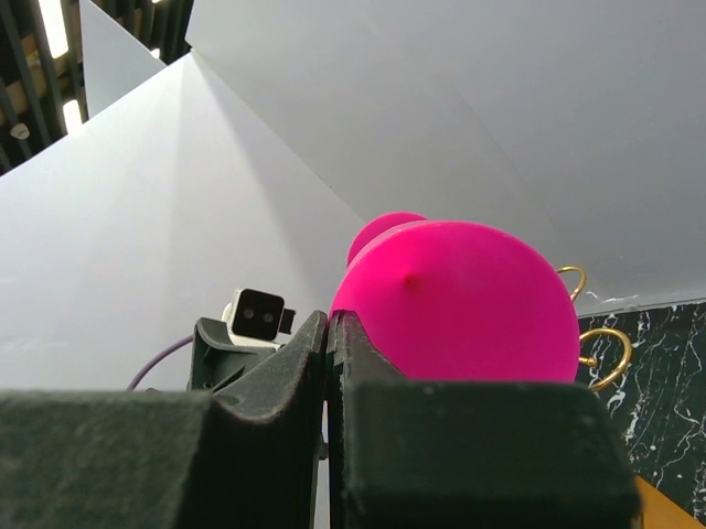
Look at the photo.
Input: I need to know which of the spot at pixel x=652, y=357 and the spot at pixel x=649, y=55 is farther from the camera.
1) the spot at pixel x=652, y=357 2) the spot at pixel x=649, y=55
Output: 1
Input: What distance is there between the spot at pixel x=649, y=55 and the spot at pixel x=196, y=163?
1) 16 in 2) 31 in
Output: 2
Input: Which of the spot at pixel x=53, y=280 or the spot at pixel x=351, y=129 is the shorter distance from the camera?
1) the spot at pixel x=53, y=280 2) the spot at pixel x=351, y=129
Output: 1
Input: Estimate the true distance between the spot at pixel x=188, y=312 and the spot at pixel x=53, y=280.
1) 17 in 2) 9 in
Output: 2
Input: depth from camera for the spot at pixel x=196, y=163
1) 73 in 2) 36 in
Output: 2
